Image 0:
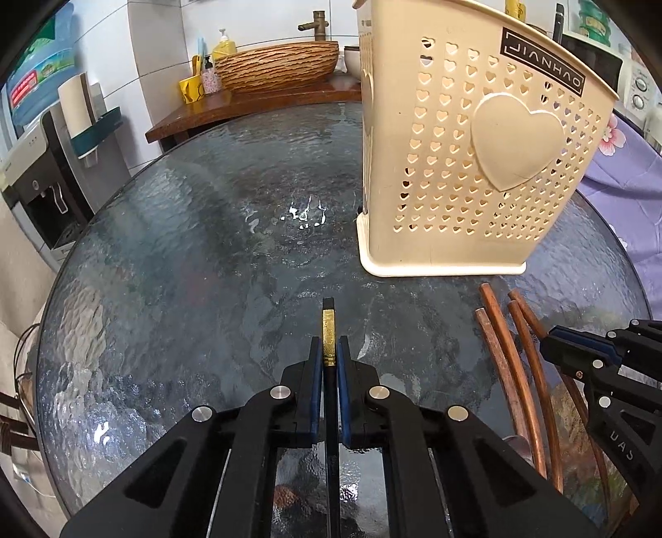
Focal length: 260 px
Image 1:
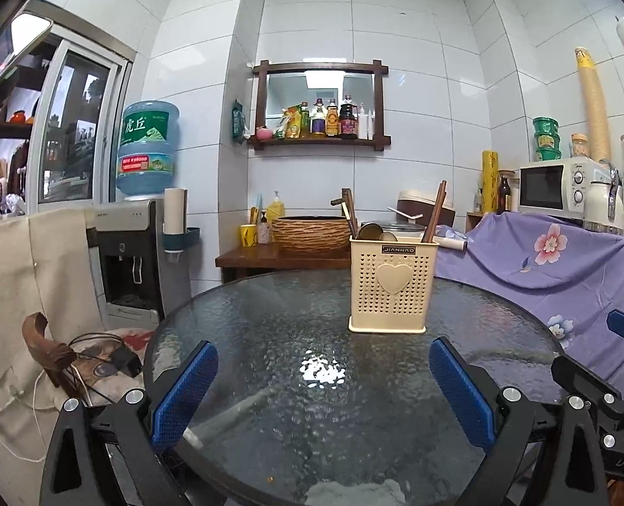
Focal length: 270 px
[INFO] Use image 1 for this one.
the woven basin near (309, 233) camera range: 103 centimeters
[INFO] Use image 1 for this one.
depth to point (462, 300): 56 centimeters
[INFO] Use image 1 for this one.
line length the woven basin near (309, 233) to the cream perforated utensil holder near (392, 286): 66 centimeters
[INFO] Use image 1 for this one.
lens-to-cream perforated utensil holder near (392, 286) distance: 40 centimeters
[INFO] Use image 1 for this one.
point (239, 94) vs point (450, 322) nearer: Point (450, 322)
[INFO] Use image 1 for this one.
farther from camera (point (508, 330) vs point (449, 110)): Point (449, 110)
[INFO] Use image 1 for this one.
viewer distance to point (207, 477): 15 centimeters
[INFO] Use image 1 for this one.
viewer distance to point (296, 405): 26 centimeters
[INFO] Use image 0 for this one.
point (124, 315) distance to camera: 15 centimeters
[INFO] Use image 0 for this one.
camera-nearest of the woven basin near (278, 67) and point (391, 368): Point (391, 368)
